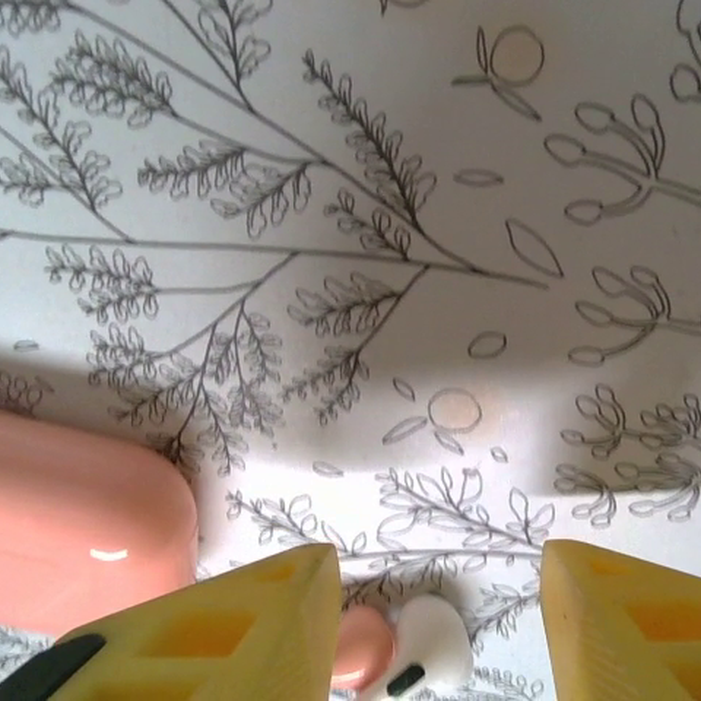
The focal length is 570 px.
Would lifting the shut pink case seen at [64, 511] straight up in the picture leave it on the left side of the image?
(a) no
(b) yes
b

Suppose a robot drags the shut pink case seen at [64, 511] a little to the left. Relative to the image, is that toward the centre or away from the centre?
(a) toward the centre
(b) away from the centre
b

